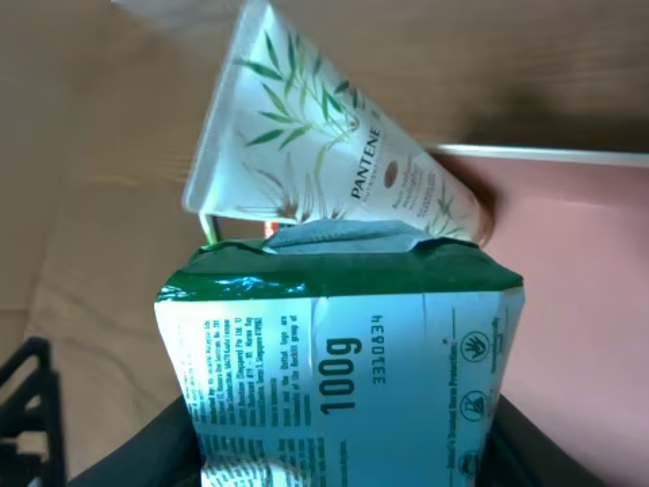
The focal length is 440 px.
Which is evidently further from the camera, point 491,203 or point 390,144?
point 491,203

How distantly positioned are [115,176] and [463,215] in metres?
0.587

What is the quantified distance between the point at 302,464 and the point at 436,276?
0.119 ft

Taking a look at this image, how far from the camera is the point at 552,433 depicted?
24.7cm

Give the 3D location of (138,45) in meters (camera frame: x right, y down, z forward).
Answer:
(-0.299, -0.320, 0.717)

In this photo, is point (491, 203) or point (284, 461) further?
point (491, 203)

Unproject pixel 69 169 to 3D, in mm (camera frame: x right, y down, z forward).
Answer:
(-456, -132, 804)

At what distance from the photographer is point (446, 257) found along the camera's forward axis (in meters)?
0.070

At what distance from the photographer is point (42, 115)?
797 mm

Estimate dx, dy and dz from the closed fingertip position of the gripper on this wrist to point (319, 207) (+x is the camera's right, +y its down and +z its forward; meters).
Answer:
(-0.006, -0.049, 0.084)

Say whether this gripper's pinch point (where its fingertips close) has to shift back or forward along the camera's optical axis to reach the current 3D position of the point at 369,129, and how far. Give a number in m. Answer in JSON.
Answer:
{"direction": "forward", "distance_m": 0.095}

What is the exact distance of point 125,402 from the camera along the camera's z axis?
1.783ft

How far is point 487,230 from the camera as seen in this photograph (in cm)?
28.2

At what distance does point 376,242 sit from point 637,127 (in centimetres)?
25.2

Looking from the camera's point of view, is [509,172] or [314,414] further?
[509,172]

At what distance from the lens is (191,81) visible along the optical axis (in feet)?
1.929

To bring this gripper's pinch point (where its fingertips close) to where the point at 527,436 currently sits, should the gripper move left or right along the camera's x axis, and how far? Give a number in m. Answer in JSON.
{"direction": "right", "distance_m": 0.026}

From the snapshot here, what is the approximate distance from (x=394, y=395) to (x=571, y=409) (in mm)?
233

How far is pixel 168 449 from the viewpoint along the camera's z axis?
0.062m

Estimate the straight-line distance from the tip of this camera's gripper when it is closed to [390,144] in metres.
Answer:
0.134

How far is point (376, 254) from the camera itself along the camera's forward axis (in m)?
0.073

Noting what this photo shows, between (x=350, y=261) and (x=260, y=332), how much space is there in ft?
0.059

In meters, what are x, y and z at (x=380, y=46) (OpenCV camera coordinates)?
(0.051, -0.175, 0.387)

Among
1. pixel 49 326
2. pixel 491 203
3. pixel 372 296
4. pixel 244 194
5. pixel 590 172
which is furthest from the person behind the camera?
pixel 49 326

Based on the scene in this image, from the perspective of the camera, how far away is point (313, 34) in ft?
1.472

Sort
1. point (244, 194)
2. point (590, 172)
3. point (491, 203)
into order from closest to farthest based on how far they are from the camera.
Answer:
point (244, 194), point (590, 172), point (491, 203)
